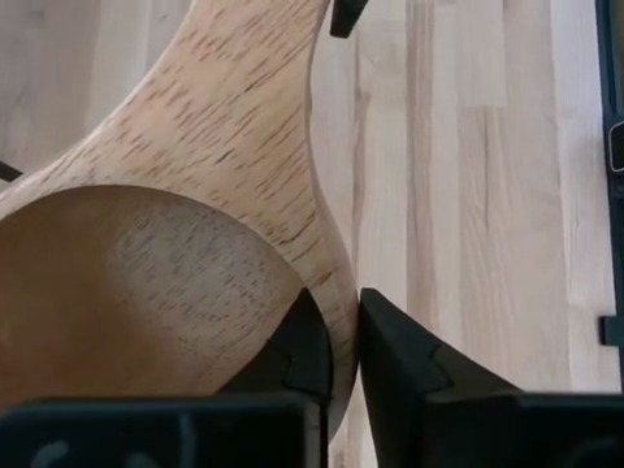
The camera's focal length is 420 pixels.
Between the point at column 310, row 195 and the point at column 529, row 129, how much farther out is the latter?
About 0.31 m.
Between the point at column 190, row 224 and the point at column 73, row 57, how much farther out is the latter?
About 0.26 m.
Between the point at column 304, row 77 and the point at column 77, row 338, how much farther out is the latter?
About 0.03 m.
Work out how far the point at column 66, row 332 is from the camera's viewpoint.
Maybe 0.11 m.
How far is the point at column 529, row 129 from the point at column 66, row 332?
Around 0.40 m, point to point.
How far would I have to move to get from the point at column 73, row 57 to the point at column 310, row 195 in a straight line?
~0.39 m
